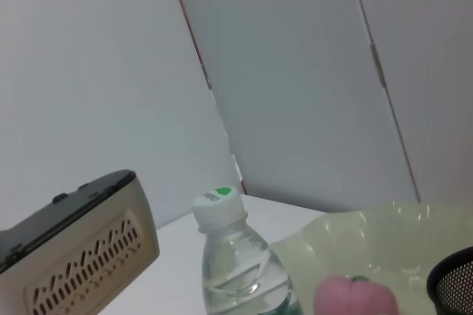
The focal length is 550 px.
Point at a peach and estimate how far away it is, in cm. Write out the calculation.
Location: (355, 304)
Opposite edges: (313, 302), (396, 302)
Size in pixels = 396 − 313 = 83 px
Real size ≈ 6.4 cm
Distance from the camera = focal length × real size ÷ size in pixels = 550 × 6.4 ÷ 83 = 42.4 cm
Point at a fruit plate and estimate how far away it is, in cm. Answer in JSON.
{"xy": [399, 232], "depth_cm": 54.2}
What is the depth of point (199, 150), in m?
0.935
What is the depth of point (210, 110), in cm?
94.1
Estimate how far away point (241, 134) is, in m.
0.899
